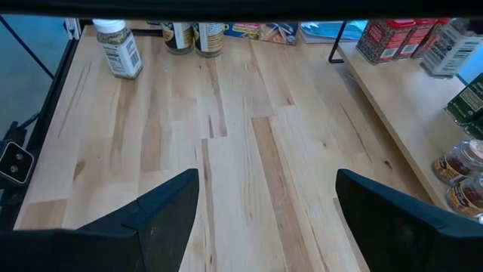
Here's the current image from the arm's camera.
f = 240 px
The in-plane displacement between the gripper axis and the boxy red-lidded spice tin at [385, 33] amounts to 23.1 cm right and 7.7 cm up.
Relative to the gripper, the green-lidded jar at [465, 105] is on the right.
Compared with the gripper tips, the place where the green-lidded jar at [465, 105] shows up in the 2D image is higher.
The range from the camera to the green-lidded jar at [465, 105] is 37.4 cm.
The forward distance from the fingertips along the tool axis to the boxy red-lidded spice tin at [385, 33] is 36.4 cm.
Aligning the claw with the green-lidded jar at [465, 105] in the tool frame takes 32.8 cm right and 2.9 cm down.
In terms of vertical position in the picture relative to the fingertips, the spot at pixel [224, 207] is further down.
